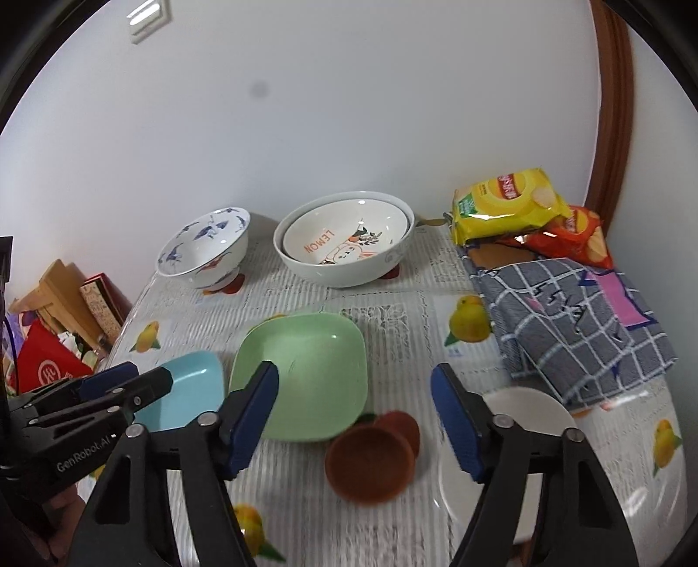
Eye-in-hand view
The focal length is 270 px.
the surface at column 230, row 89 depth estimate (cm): 29.5
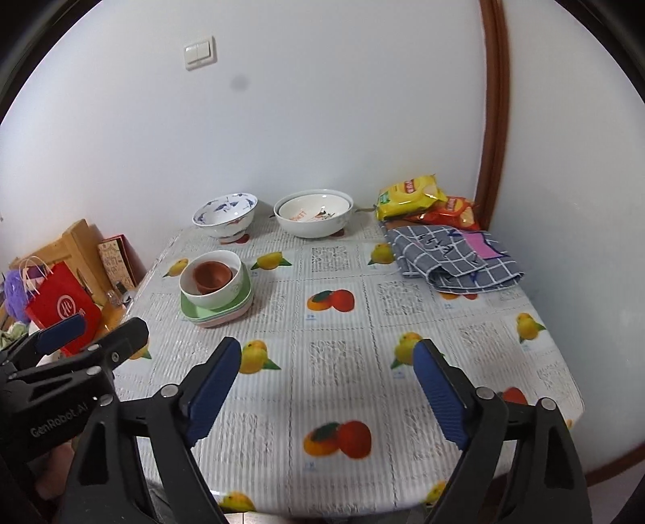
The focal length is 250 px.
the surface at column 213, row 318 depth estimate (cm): 37.9
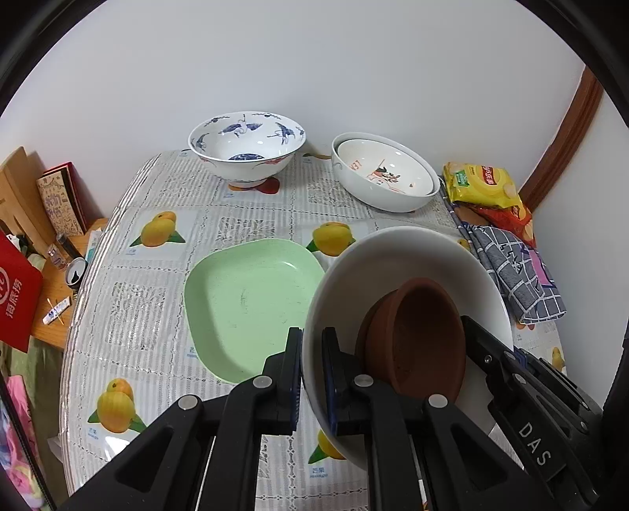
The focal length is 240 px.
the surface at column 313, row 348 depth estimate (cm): 9.6
